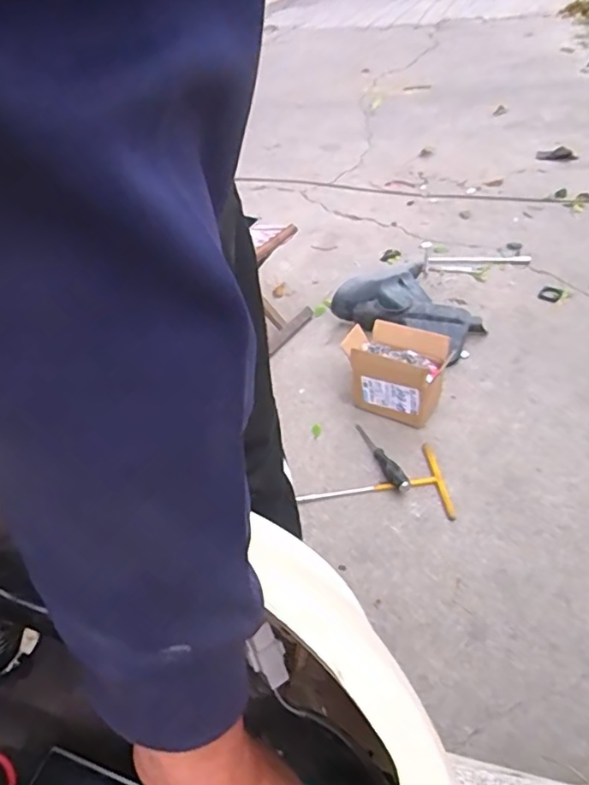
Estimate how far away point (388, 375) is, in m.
1.14
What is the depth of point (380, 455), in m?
1.10
